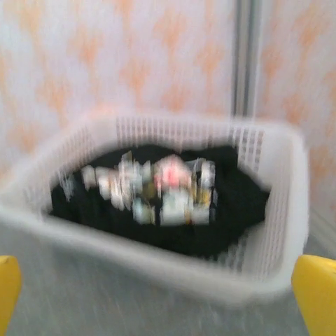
how much do we shift the wrist sideways to center the fingers on the basket seen at (279, 239)
(Unit: millimetres) Tell me briefly. Answer: Maybe 116 mm to the right.
Report the distance the basket seen at (279, 239) lies ahead of the fingertips along the gripper's heading. (Unit: millimetres) Tell me briefly. Answer: About 133 mm, forward only.
